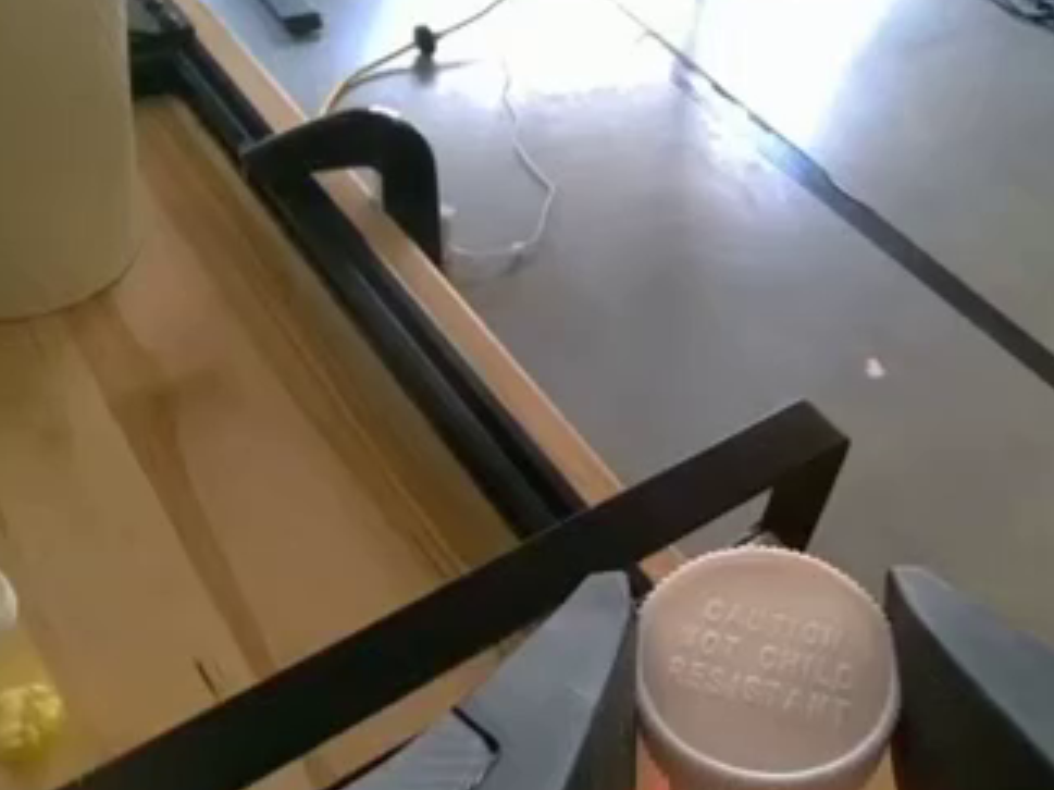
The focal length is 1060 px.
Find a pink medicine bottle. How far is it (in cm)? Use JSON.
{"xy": [761, 631], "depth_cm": 10.2}
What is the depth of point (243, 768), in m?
0.12
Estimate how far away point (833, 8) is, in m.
2.61
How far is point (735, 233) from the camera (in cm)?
192.9
